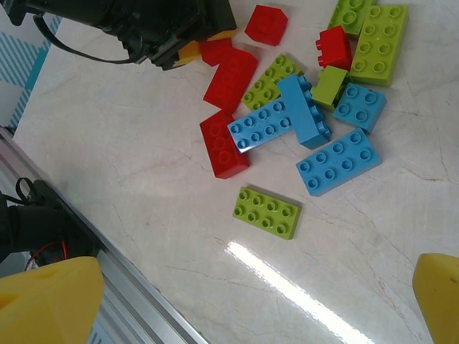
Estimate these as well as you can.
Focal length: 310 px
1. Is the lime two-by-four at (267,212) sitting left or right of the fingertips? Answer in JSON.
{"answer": "right"}
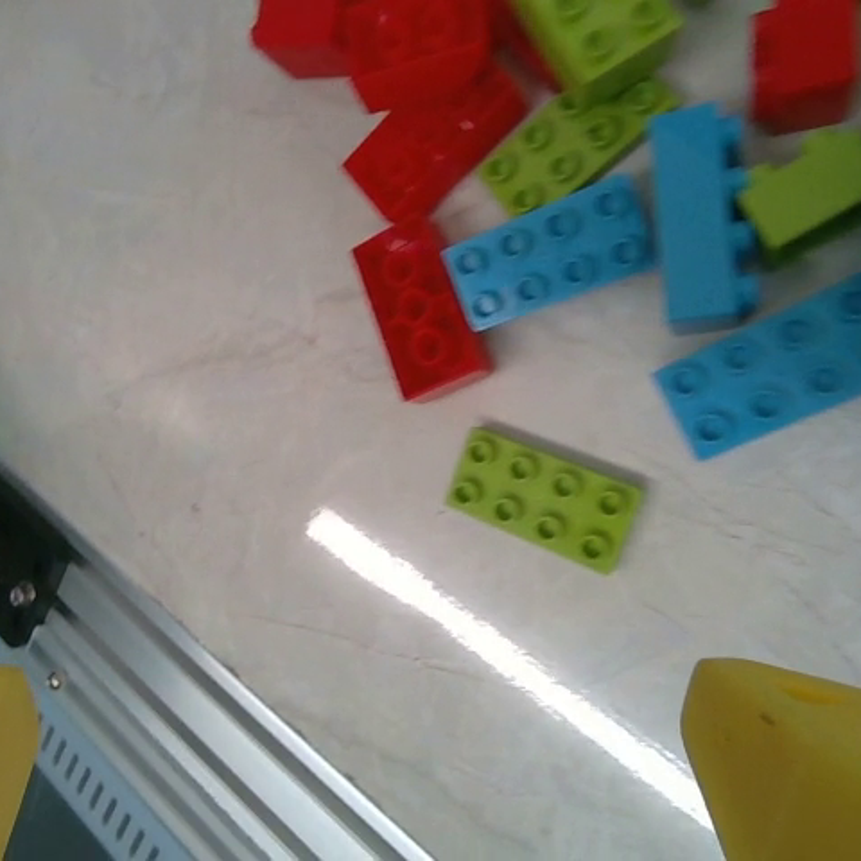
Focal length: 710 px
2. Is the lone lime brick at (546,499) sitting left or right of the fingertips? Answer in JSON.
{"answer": "right"}
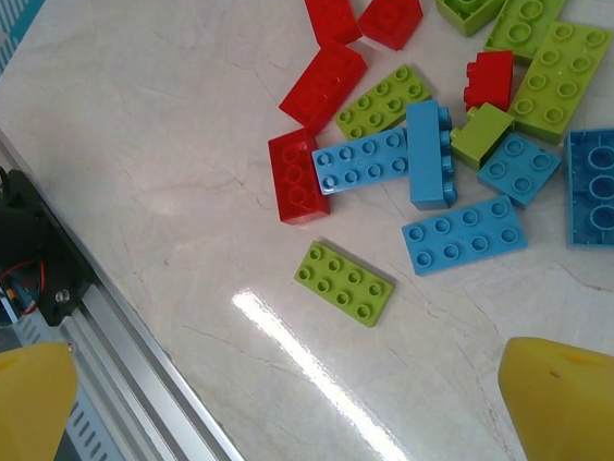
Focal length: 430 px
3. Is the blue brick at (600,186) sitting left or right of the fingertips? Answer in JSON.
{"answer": "right"}
